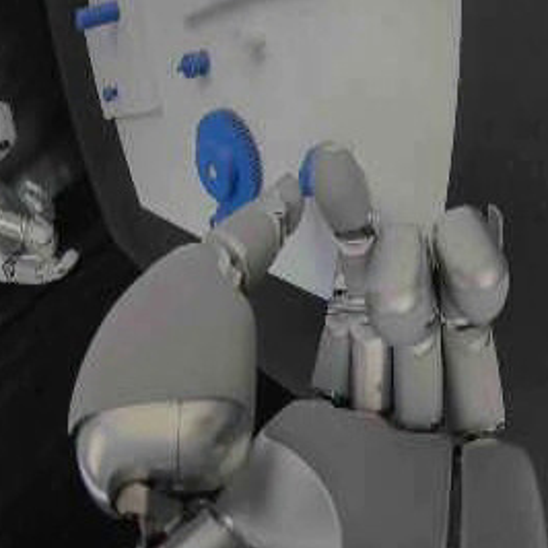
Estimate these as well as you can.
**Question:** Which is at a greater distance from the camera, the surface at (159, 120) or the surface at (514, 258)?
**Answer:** The surface at (159, 120) is farther.

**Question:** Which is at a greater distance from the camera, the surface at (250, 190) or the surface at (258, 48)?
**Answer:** The surface at (250, 190) is farther.

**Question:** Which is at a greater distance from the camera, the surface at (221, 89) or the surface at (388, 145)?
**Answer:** The surface at (221, 89) is farther.

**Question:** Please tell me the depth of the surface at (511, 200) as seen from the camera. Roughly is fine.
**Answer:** I'd say 10 centimetres.

